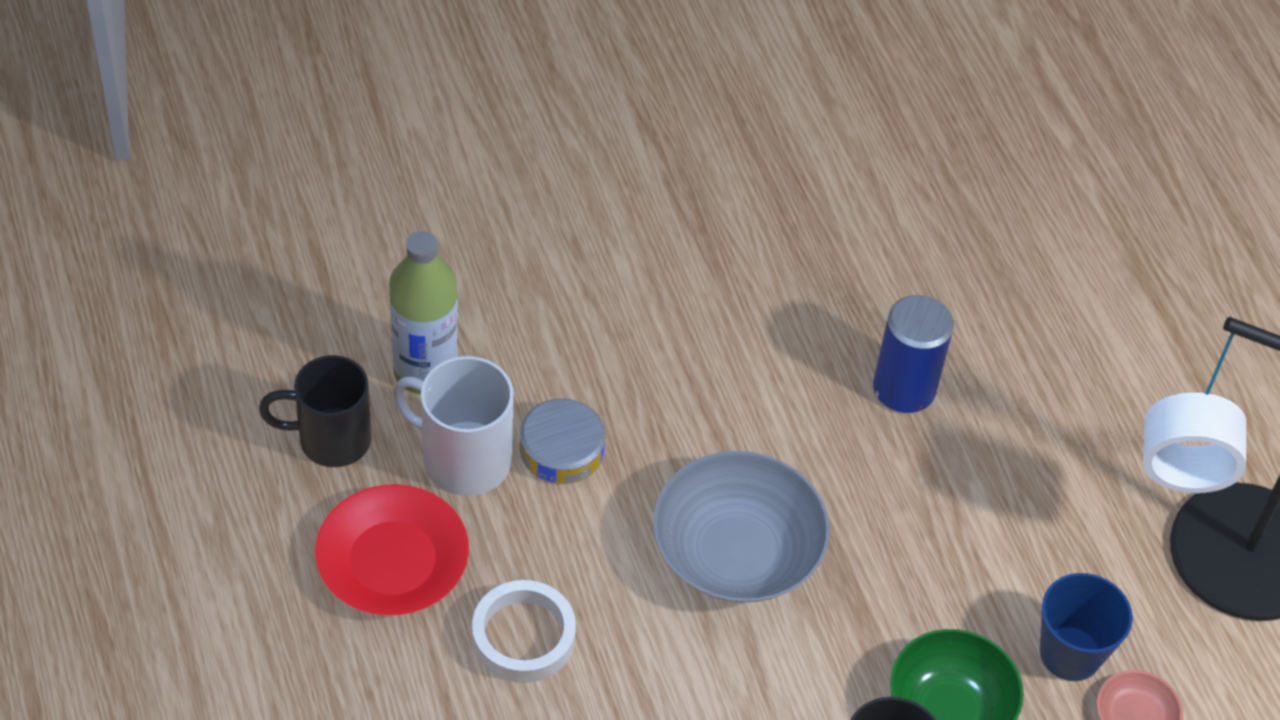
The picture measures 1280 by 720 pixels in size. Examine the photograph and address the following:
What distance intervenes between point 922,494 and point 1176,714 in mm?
332

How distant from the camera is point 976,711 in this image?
2.312 m

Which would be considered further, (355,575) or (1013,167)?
(1013,167)

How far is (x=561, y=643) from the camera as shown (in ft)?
7.569

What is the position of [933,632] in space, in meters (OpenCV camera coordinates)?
(0.277, 0.257, 2.314)

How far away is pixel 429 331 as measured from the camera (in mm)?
2407

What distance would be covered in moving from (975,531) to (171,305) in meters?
0.855

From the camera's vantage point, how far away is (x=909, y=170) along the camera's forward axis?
2.704 m

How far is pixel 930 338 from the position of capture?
2.417 meters

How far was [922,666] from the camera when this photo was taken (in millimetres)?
2326

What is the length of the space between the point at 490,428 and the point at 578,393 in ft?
0.605

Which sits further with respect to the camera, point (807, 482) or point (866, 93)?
point (866, 93)

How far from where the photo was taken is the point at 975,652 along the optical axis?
2.326 metres

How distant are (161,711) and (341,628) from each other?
18.4 centimetres

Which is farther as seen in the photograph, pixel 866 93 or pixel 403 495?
pixel 866 93

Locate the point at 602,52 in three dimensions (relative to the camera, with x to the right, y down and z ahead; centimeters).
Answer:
(-4.2, -34.8, 278.1)

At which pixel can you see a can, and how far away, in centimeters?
(913,353), 242.4 centimeters

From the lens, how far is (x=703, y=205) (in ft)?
8.722
